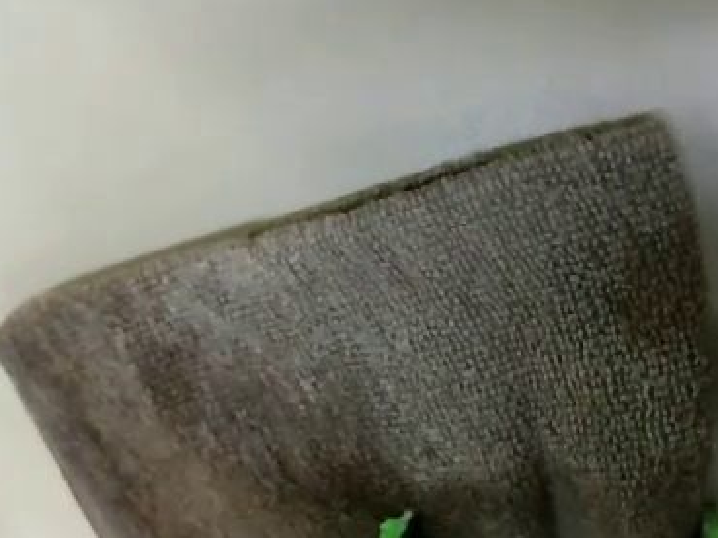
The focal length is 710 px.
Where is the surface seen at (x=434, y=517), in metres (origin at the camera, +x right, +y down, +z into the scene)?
(0.015, 0.051, 0.140)

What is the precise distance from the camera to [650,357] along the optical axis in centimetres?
11.8

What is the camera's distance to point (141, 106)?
145mm

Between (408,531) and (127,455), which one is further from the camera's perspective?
(127,455)

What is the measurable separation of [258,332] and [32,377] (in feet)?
0.22

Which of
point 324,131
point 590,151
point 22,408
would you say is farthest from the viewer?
point 22,408

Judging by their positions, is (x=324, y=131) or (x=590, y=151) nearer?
(x=590, y=151)

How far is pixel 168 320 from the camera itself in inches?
5.79

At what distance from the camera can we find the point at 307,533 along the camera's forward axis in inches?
5.97

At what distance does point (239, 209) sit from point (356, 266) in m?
0.03

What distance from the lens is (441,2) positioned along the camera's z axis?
12.1 cm

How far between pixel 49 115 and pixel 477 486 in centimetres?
12.5

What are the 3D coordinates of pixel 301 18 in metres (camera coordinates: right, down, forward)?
(-0.011, -0.048, 0.130)

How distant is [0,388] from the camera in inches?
7.23

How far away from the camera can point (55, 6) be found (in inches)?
5.72

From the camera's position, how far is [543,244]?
120mm

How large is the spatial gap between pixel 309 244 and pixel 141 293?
0.04 meters
